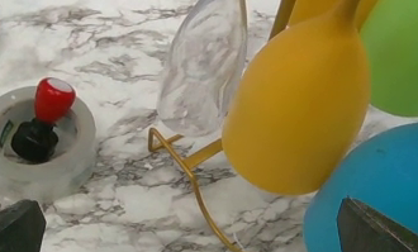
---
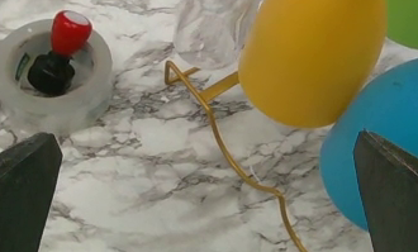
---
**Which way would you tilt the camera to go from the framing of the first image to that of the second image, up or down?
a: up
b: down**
b: down

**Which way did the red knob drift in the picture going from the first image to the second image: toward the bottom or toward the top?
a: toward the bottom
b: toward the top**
b: toward the top

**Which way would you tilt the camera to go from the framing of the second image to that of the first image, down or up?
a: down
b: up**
b: up

